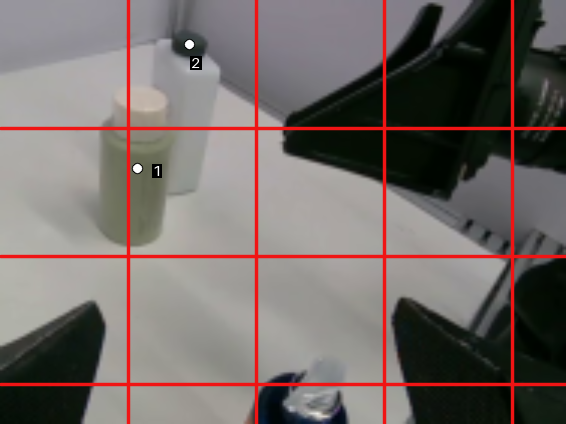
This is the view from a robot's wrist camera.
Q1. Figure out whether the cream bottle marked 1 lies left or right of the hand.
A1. left

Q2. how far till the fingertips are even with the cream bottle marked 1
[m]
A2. About 0.267 m.

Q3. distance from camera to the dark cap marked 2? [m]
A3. About 0.495 m from the camera.

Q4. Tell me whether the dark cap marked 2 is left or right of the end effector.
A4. I'm going with left.

